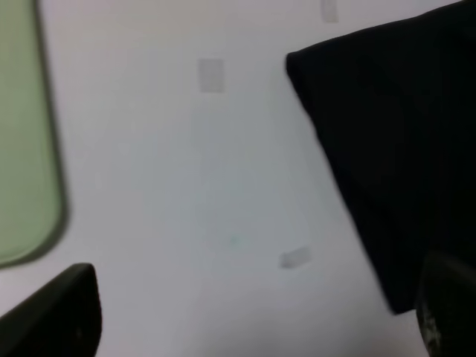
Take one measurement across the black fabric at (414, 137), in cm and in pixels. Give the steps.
Real size ≈ 20.9 cm
Edges: (378, 27), (454, 255)
Size in the image = sqrt((454 - 378)^2 + (255 - 27)^2) = 240 px
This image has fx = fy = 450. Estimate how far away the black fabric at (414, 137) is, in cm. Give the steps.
Distance from the camera = focal length * real size / size in the image = 450 * 20.9 / 240 = 39.2 cm
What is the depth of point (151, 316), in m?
0.314
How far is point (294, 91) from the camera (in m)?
0.383
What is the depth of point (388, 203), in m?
0.376
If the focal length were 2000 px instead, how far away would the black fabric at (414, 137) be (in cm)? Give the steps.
Distance from the camera = focal length * real size / size in the image = 2000 * 20.9 / 240 = 174.2 cm
